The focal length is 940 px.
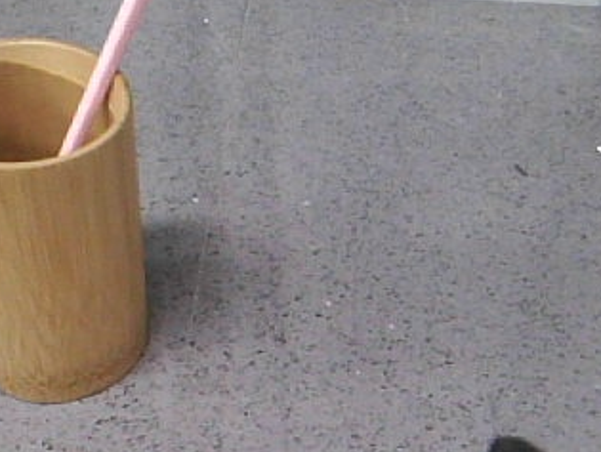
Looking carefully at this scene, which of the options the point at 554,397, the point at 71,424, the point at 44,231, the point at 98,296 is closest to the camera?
the point at 44,231

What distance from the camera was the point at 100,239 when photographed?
33.8cm

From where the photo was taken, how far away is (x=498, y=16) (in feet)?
2.15

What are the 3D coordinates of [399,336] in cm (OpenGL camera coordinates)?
(4.5, -5.1, -43.3)

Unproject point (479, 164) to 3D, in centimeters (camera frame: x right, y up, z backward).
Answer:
(9.9, 3.4, -53.3)

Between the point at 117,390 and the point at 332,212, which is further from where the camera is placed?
the point at 332,212

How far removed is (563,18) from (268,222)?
0.29 meters

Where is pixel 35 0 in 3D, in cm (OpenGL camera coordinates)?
(-18.0, 15.2, -63.5)

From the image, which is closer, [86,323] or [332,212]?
[86,323]

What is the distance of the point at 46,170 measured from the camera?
30.5 cm

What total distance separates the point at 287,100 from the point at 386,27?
109 millimetres

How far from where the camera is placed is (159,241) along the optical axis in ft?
1.54

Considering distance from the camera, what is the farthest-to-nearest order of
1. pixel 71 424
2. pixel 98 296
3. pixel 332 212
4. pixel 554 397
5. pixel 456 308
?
pixel 332 212 → pixel 456 308 → pixel 554 397 → pixel 71 424 → pixel 98 296

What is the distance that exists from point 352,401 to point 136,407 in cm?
9.2

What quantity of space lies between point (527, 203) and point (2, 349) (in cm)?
28.6

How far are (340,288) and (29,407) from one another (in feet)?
0.51

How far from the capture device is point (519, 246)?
0.48m

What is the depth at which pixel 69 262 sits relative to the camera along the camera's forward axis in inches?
13.19

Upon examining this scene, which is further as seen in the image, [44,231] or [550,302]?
[550,302]

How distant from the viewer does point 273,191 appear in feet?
1.66

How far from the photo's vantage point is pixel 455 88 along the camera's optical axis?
1.931 feet

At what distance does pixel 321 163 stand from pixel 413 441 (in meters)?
0.19

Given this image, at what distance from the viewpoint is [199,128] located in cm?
54.2
